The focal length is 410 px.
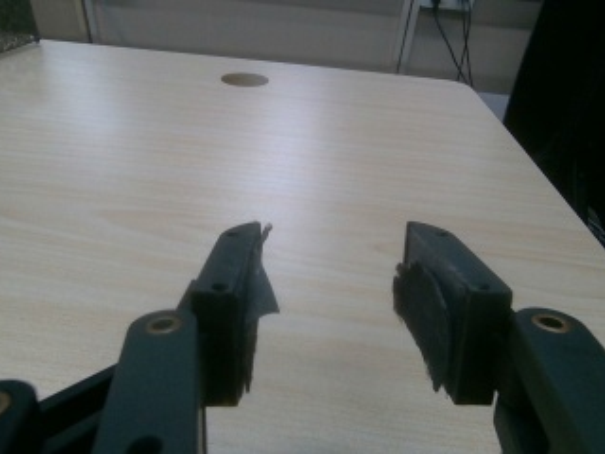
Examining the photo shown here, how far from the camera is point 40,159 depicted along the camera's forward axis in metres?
0.261

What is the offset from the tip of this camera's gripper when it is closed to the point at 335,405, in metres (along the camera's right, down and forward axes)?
(0.005, 0.057, 0.033)

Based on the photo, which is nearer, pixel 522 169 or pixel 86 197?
pixel 86 197

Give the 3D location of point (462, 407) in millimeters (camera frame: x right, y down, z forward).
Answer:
(58, 65, 149)

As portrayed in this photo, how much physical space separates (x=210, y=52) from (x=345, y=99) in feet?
4.341

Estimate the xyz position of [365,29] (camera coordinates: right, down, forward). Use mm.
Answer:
(227, -711, 1476)

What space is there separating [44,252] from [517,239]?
9.96 inches

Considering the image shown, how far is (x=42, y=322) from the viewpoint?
0.161 m

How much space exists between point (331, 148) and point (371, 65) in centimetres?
137.0

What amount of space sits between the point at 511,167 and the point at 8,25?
51.3 cm

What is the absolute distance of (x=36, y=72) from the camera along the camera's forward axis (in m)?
0.391

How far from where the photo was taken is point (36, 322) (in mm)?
160

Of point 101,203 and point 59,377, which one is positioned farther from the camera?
point 101,203

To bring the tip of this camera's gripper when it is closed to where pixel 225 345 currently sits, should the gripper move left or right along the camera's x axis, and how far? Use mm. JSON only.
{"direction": "left", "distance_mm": 20}

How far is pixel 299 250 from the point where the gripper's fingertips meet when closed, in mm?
101

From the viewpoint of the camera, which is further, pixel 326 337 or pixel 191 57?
pixel 191 57

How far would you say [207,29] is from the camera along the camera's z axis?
150.8 centimetres

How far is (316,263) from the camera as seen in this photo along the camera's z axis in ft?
0.677

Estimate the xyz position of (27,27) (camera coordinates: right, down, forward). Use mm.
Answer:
(-309, -224, 453)

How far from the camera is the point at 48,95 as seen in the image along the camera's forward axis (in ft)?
1.142

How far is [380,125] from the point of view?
1.201 ft

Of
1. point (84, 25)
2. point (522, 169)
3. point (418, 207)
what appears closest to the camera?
point (418, 207)

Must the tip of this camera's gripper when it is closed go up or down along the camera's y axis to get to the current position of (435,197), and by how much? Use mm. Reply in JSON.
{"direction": "up", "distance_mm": 26}

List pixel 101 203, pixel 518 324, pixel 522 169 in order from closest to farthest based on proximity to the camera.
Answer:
pixel 518 324 → pixel 101 203 → pixel 522 169

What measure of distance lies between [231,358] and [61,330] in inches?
4.73

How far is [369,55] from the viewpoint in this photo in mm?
1528

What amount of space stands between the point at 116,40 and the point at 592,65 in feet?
5.121
